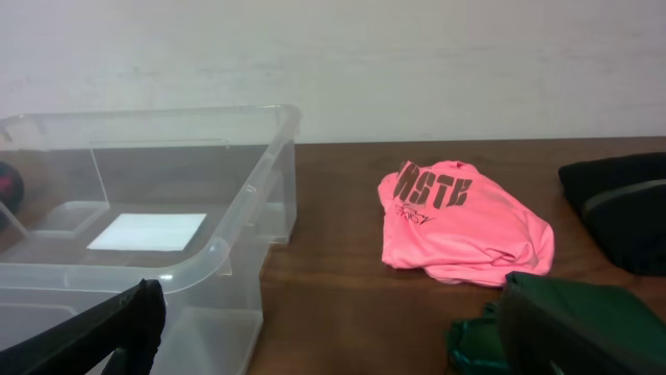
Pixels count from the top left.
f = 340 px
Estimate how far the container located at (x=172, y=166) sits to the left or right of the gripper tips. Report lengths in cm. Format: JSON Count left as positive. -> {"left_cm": 20.4}
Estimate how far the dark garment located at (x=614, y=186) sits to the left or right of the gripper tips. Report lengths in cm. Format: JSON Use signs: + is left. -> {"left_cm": -30.5}
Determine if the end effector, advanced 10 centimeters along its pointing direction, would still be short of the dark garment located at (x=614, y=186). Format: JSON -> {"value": true}
